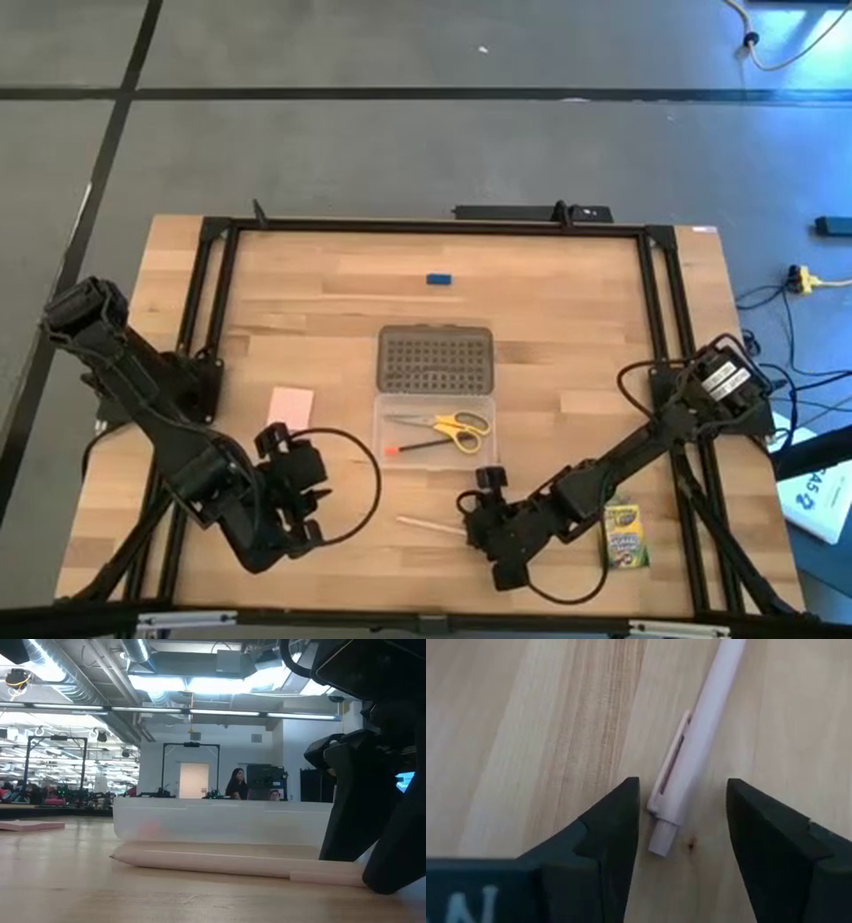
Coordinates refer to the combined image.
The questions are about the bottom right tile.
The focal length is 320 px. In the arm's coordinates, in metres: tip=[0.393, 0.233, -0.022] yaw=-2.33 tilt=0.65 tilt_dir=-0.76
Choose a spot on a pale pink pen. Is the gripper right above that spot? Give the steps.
Pale pink pen: pixel (709, 706)
Going straight down, the gripper lands at: (689, 801)
Offset right in the image: about 0.006 m
Offset up in the image: about 0.032 m
Image right, in the arm's axes = (cos(yaw), sin(yaw)) = (cos(-2.33), sin(-2.33)) = (-0.688, -0.725)
Image up, in the arm's axes = (-sin(yaw), cos(yaw)) = (0.725, -0.688)
Move = offset right * image right + offset up * image up = 0.006 * (-0.688, -0.725) + 0.032 * (0.725, -0.688) = (0.019, -0.026) m
New position = tip + move = (0.393, 0.233) + (0.019, -0.026) = (0.412, 0.207) m
Distance to move = sqrt(0.019^2 + (-0.026)^2) = 0.032 m
Lined up (within 0.02 m)? 0.032 >= 0.02, so no
